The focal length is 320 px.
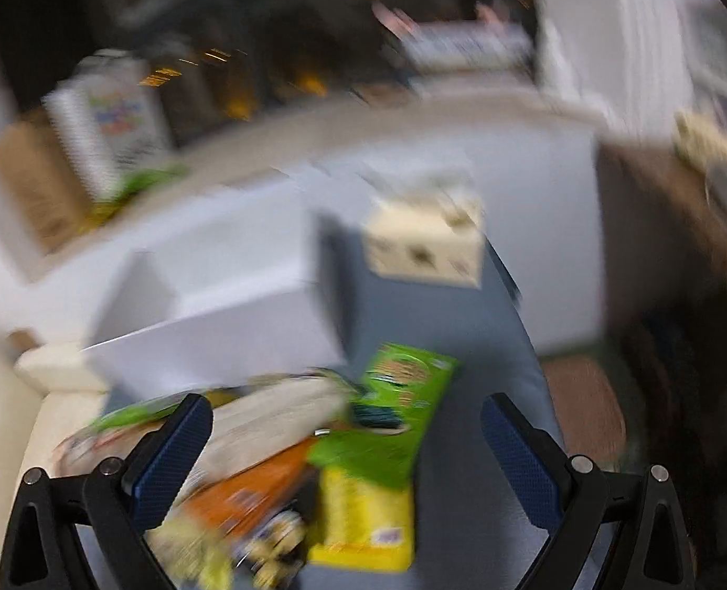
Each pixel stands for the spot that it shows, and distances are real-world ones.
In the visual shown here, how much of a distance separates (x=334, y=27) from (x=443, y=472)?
1004 millimetres

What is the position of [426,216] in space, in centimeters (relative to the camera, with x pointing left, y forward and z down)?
(-6.9, 34.2, -8.6)

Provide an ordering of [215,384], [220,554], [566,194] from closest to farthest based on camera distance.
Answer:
[220,554]
[215,384]
[566,194]

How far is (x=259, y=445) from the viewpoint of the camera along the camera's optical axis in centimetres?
21.4

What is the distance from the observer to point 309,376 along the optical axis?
0.325m

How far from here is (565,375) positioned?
0.806m

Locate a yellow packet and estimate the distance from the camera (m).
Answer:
[360,524], 0.200 m

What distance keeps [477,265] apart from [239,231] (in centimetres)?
31.0

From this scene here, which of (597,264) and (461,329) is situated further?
(597,264)

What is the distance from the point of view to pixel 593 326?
29.08 inches

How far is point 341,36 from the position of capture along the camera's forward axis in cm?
68.9

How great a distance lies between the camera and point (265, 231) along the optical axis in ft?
1.387

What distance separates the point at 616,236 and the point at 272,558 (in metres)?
0.765

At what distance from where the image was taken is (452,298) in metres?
0.360

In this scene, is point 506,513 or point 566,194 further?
point 566,194

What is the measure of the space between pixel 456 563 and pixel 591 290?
2.285 ft

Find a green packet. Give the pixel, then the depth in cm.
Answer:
[396, 403], 25.5 cm

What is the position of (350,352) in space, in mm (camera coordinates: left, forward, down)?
(13, 338, 61)

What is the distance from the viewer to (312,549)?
0.191 meters
